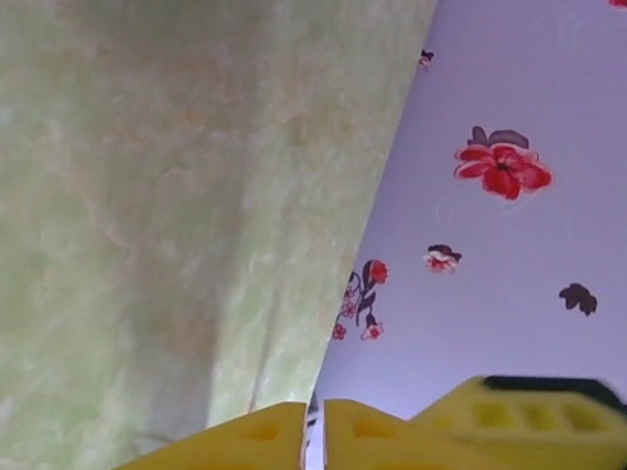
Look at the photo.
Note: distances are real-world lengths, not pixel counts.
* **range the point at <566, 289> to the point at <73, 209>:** 60.2 cm
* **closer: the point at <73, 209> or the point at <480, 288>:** the point at <73, 209>
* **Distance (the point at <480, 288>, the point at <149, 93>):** 54.2 cm
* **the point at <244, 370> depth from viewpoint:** 53.2 cm
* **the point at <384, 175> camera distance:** 79.8 cm
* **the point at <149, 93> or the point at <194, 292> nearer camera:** the point at <149, 93>
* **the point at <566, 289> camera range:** 71.5 cm
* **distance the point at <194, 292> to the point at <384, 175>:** 43.9 cm
